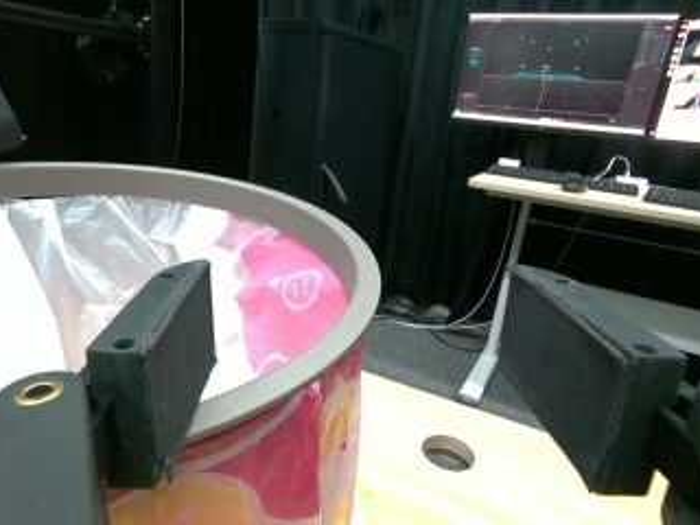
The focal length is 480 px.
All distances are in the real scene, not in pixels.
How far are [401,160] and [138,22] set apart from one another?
116.5 cm

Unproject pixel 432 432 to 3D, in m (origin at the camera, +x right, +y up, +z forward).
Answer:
(0.081, -0.170, 0.483)

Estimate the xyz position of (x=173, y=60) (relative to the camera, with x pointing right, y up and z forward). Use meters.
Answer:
(-0.528, 0.607, 1.385)

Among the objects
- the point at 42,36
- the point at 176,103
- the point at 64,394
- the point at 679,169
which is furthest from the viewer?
the point at 679,169

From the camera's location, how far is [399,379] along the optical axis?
65.99 inches

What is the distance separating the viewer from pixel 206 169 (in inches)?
59.28

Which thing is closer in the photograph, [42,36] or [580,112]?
[42,36]

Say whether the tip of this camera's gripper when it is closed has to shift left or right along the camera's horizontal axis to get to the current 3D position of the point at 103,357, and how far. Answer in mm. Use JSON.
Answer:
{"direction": "left", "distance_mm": 34}

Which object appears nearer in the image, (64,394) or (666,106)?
(64,394)

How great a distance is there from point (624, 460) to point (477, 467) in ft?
1.351

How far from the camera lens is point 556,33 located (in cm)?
154.8

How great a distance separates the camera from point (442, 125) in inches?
78.68

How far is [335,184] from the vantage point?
1.568m

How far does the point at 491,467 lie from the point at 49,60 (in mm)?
1348

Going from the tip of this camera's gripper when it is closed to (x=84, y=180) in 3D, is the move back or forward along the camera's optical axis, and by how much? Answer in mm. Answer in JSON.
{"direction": "forward", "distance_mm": 127}

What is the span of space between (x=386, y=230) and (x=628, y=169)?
0.949 metres

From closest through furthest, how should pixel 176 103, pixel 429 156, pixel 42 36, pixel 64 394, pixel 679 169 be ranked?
1. pixel 64 394
2. pixel 42 36
3. pixel 176 103
4. pixel 679 169
5. pixel 429 156

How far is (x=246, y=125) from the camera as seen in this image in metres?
1.418

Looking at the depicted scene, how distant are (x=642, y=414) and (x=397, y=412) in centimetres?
45.7

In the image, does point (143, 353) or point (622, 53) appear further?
point (622, 53)

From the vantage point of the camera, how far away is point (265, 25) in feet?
4.947

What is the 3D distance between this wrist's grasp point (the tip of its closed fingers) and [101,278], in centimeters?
17.0

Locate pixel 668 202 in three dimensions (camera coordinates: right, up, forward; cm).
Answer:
(84.0, 16.0, 131.4)

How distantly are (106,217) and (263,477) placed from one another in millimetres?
187

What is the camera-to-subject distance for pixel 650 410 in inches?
2.76

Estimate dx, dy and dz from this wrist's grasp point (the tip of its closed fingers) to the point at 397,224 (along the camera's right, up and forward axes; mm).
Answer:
(208, 180, 2058)

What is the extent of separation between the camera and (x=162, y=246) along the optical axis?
0.239 meters
